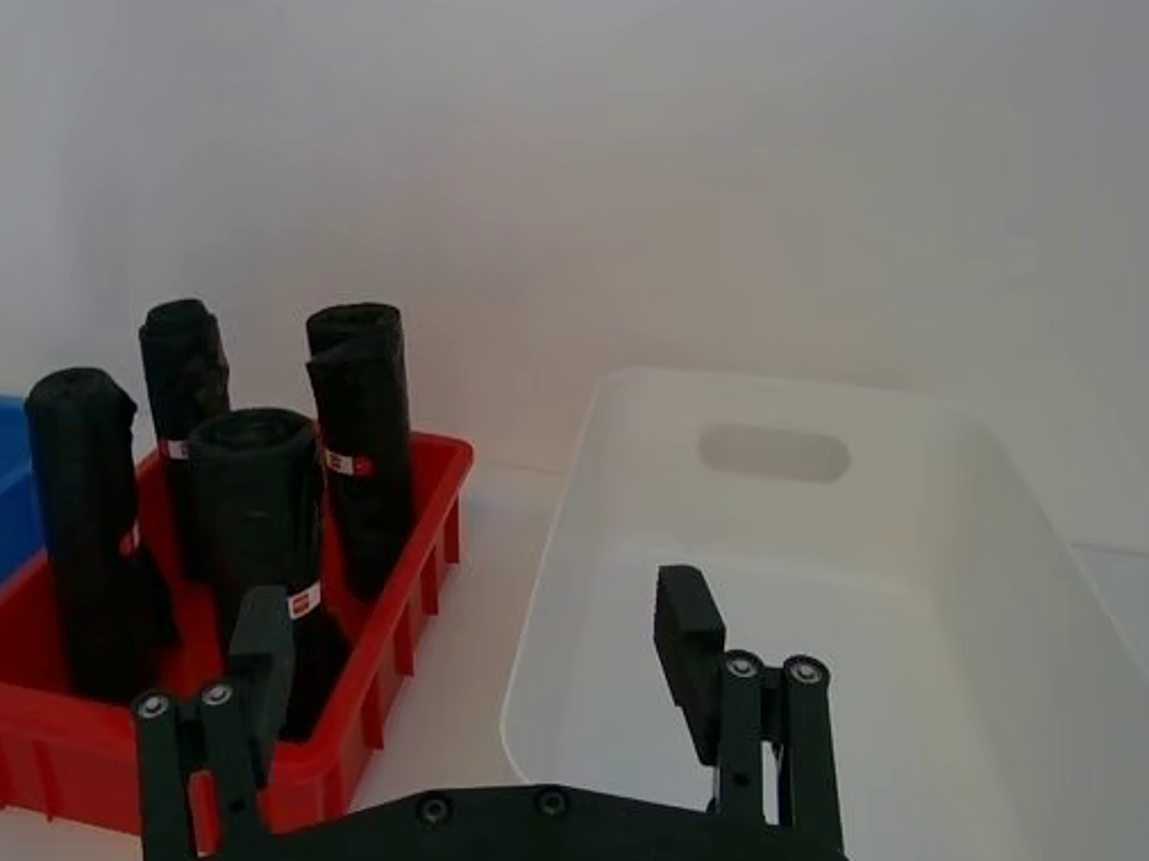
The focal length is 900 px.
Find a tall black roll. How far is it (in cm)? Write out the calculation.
Location: (253, 455)
Opposite edges: (214, 583), (320, 567)
Span in the image = sqrt((320 - 214)^2 + (583 - 567)^2) = 107 px
True span ≈ 4.0 cm
Distance = focal length * true span / span in the image = 900 * 4.0 / 107 = 33.6 cm
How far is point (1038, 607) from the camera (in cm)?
35.1
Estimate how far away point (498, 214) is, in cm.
55.6
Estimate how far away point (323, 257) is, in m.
0.604
